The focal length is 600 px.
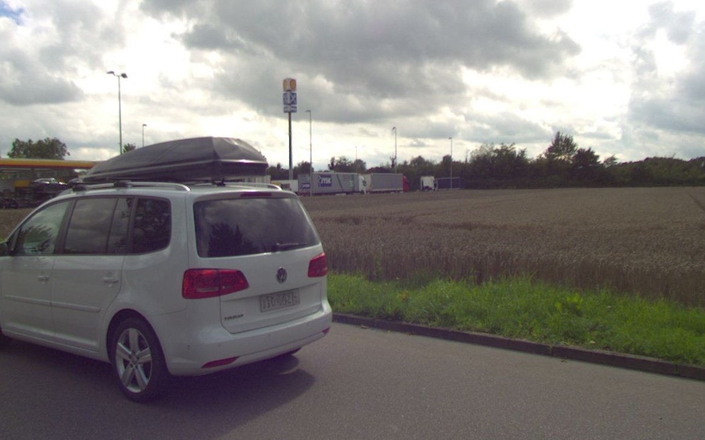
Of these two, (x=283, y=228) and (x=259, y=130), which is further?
(x=259, y=130)

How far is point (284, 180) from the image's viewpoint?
4.65 metres

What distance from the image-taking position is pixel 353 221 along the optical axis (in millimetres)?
4832

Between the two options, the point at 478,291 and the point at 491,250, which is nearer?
the point at 478,291

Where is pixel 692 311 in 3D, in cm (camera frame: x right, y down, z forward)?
(353, 92, 655)

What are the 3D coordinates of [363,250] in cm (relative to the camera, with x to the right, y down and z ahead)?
(7, 20, 419)

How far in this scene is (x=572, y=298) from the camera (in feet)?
22.3

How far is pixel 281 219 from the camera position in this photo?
3725mm

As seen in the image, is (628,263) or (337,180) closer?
(337,180)

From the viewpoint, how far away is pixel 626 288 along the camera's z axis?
294 inches

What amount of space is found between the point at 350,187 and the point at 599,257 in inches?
179

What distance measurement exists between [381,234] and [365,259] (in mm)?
408

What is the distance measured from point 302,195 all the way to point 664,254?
20.5ft

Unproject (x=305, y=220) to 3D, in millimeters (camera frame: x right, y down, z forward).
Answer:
(-307, -1, 3818)

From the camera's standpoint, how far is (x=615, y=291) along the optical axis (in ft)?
23.2

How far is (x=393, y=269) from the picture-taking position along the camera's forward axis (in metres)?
4.60

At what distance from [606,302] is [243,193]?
466cm

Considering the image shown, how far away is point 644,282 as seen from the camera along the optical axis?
7.23m

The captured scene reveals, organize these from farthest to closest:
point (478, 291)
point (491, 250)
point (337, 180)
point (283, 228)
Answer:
point (491, 250) → point (478, 291) → point (337, 180) → point (283, 228)

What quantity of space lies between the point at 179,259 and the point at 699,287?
5775mm

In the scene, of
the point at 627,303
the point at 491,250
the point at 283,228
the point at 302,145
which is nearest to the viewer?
the point at 283,228

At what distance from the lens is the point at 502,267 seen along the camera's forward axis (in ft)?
27.7

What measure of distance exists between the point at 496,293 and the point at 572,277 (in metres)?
1.10
